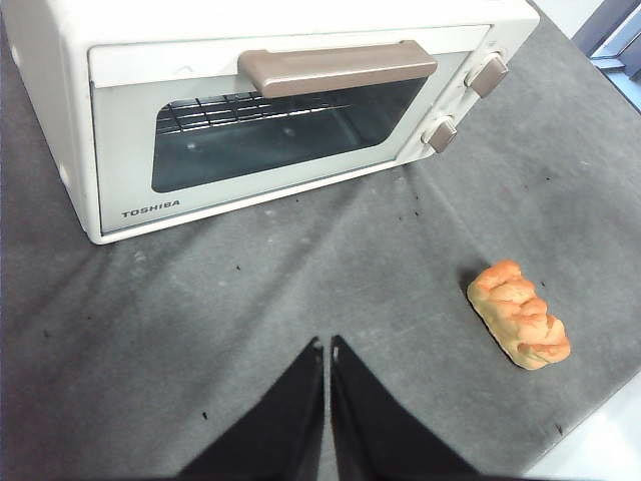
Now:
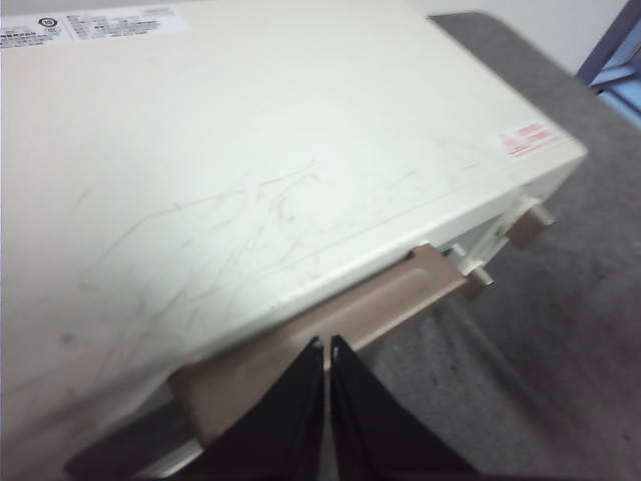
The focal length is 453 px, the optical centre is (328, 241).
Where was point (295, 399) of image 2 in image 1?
on the gripper
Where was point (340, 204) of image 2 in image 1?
out of view
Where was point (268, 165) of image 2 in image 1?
out of view
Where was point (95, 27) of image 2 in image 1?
out of view
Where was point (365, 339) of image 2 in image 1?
[364, 73]
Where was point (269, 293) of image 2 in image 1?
[306, 19]
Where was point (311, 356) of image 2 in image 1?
on the gripper
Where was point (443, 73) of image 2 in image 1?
out of view
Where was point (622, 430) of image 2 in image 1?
[541, 279]
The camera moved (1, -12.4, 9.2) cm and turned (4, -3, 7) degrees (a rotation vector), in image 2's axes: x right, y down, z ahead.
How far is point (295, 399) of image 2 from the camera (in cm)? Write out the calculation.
In image 1: it moves with the camera, so can't triangulate
Depth ≈ 8.5 cm
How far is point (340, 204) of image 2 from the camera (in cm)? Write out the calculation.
In image 1: out of view, so can't triangulate
Depth ≈ 20.6 cm
